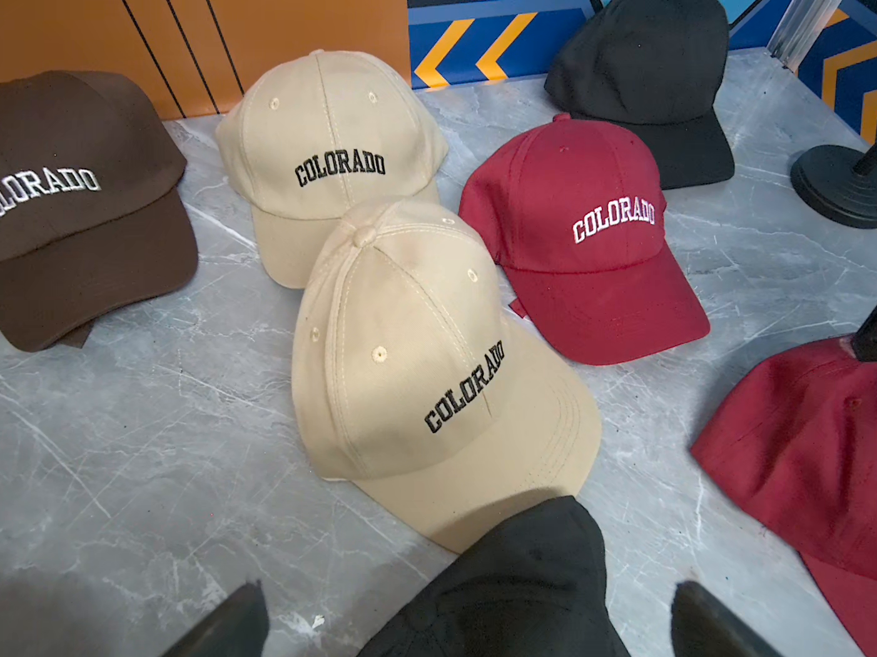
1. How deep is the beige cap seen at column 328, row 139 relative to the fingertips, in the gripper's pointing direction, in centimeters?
33.5 cm
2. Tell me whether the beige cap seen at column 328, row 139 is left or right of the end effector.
Left
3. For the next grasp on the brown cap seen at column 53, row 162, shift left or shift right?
Left
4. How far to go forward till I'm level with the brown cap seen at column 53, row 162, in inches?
11.4 in
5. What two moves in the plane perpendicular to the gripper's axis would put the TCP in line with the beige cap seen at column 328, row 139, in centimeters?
Left 12.1 cm, then up 8.8 cm
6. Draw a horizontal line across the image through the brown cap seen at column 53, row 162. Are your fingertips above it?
No
